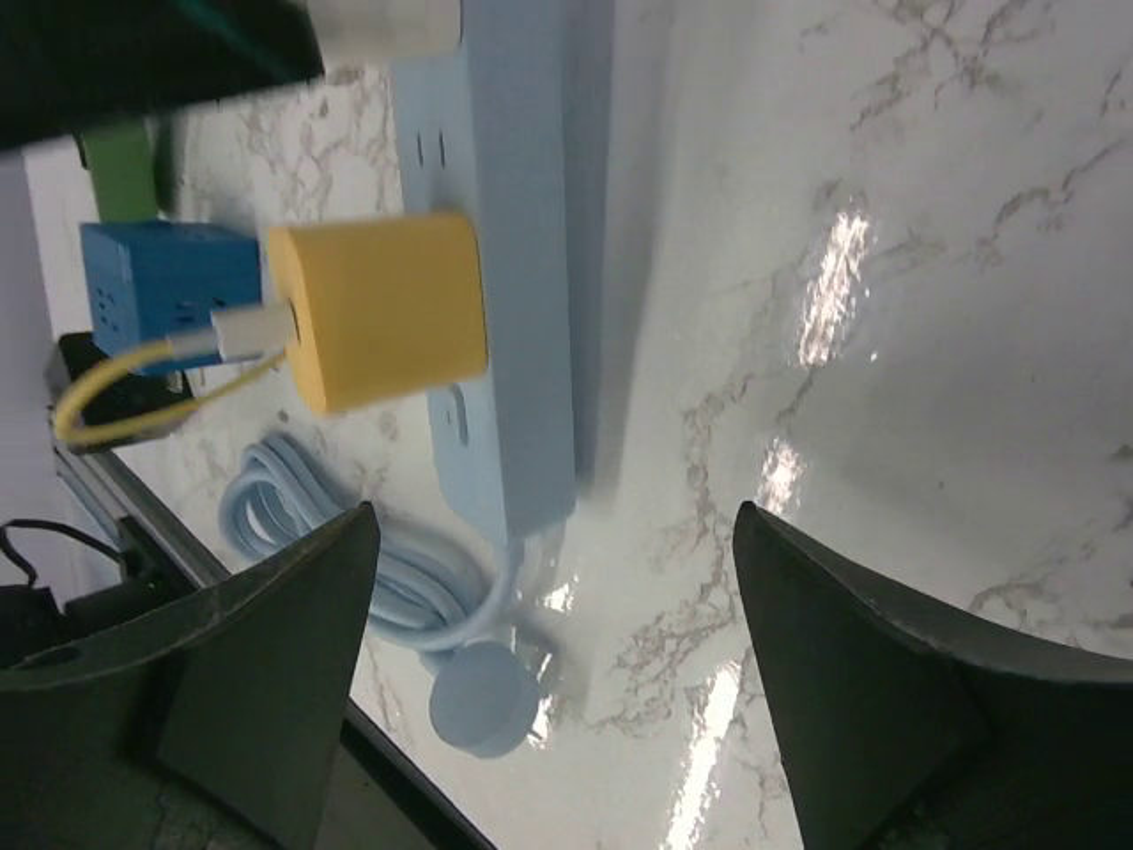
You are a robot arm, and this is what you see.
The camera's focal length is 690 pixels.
Which thirds line would the yellow plug have to cross the centre of the frame to reach: left or right?
Answer: Right.
Suppose a tracker confused the two and placed the yellow plug at the blue cube socket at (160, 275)'s location. In the image, is its error toward the right or left?
Answer: Left.
If a grayscale depth render shows close things white and distant things black, which would be blacker, the blue cube socket or the yellow plug?
Answer: The blue cube socket.
If this were one lens of a stereo pair, which would show the smaller disparity between left and right images: the yellow plug or the blue cube socket?
Answer: The blue cube socket.
Which side edge of the image is the blue cube socket close to, right or left?
Answer: Left.
